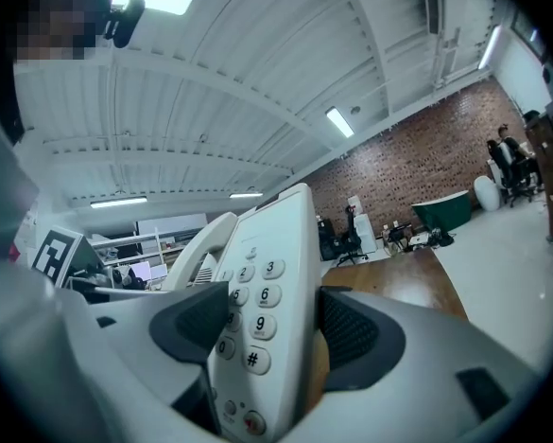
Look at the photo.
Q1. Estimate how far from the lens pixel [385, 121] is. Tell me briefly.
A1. 2.34 m or so.

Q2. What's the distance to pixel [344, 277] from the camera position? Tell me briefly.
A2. Close to 0.68 m.

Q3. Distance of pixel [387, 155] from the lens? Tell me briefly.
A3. Roughly 2.54 m.

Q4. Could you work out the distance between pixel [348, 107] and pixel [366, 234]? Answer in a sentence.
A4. My estimate is 2.61 m.

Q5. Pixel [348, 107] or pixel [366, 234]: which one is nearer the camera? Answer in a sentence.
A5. That would be pixel [348, 107].

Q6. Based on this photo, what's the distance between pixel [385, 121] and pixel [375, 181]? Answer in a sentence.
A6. I'd say 1.42 m.

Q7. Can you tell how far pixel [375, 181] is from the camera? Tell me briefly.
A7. Roughly 2.83 m from the viewpoint.

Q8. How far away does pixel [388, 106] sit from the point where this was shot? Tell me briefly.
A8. Depth: 1.98 m.

